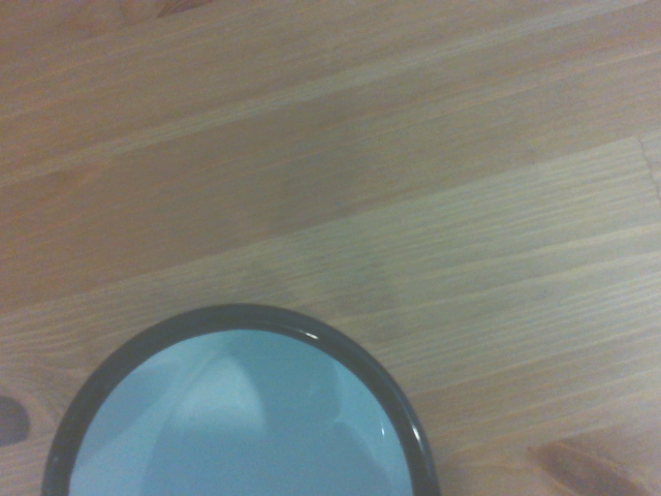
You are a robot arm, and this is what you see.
Query: How far away does the spot at (293, 101) sit from the point where this was shot?
Result: It's 232 mm away.
Query: At what distance from the camera does the spot at (432, 410) appear?
Result: Roughly 216 mm.
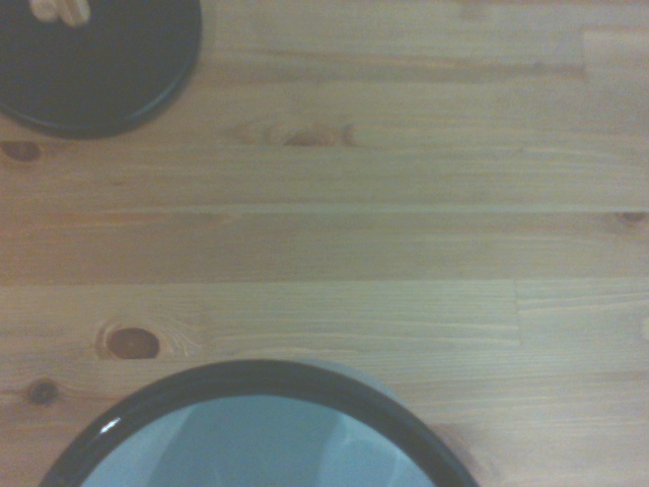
Query: How far away does the spot at (294, 241) sit from the point where this was shot?
Result: It's 404 mm away.
Query: At what distance from the camera does the spot at (547, 270) appear?
Result: Roughly 422 mm.
